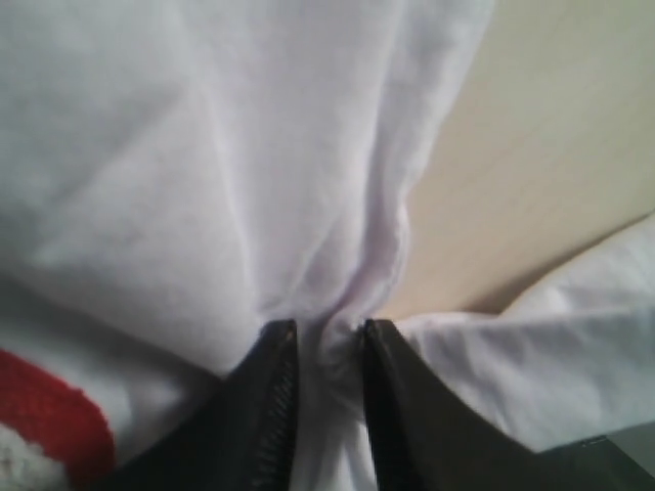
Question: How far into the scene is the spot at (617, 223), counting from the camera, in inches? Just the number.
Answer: 6.1

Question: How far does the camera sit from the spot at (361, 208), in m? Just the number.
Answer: 0.113

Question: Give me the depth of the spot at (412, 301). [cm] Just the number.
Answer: 14.1

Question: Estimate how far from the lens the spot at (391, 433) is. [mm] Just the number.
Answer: 90

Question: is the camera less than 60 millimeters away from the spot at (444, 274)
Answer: no

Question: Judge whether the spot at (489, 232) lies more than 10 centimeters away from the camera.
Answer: yes

